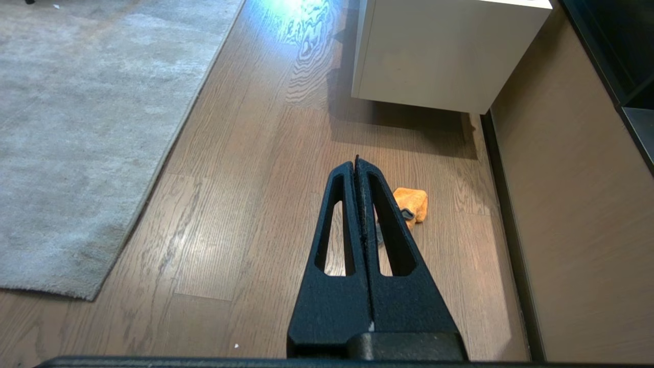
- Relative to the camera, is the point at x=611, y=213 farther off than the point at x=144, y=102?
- No.
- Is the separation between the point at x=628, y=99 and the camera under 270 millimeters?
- No.
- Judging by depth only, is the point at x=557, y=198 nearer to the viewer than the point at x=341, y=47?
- Yes.
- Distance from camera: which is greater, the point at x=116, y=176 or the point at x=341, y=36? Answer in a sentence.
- When the point at x=116, y=176 and the point at x=341, y=36 are compared by camera distance, the farther is the point at x=341, y=36.
